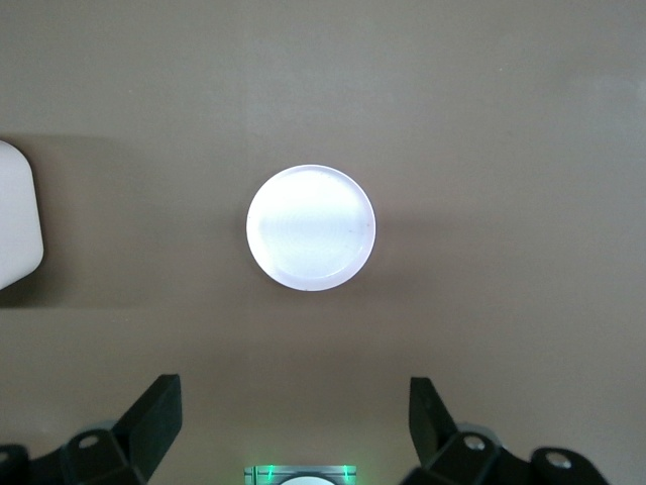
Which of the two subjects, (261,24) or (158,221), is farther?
(158,221)

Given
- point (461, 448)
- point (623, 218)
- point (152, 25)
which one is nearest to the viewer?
point (461, 448)

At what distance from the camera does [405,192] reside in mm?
568

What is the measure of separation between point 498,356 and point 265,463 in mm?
434

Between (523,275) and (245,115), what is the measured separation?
0.478 metres

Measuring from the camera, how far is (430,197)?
0.571m

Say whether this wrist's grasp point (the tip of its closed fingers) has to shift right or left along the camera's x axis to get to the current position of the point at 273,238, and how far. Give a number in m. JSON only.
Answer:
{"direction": "left", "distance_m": 0.067}

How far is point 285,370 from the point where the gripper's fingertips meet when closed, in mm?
493

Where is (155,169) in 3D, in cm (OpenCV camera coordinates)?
(-24.3, -10.7, 55.6)

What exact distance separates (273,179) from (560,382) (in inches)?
22.59

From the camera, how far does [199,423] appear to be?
0.654m

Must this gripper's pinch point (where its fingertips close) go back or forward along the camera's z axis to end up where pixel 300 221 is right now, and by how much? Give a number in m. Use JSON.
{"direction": "forward", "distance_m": 0.411}

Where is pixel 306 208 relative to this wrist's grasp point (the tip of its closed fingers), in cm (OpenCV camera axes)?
(-1.7, -11.2, 40.7)

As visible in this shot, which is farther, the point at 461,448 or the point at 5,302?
the point at 5,302

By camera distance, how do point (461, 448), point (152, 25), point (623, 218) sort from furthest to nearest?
point (623, 218) → point (152, 25) → point (461, 448)

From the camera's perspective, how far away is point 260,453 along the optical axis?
669 mm

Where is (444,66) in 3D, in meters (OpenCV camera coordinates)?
(0.162, -0.242, 0.528)

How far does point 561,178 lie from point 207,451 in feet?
2.353

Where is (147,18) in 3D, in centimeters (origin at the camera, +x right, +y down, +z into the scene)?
(-23.4, -29.7, 50.9)

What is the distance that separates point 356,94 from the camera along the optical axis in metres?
0.535

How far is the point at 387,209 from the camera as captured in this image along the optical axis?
1.883 ft

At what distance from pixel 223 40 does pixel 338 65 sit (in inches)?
6.16

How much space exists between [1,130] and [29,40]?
0.129m

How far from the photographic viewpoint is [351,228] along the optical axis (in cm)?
57.7

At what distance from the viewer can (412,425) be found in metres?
0.145

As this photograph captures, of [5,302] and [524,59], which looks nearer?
[524,59]

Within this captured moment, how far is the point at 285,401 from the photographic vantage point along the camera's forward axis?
646 millimetres
